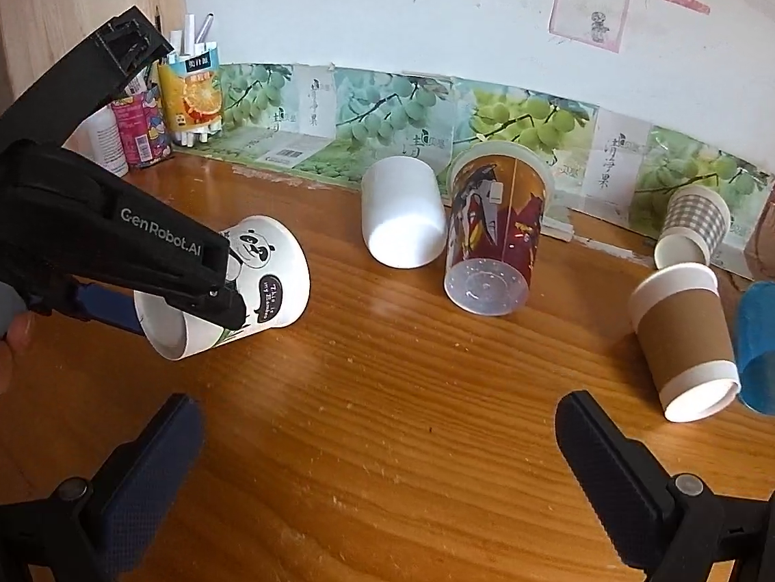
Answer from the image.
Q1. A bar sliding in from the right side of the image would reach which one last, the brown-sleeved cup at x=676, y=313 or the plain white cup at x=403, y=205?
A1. The plain white cup.

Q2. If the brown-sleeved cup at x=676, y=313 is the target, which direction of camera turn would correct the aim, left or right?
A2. Right.

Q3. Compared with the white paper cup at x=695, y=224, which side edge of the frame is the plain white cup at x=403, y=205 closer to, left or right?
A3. Left.

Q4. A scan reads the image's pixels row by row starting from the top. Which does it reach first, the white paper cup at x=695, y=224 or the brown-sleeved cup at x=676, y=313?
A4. The white paper cup.

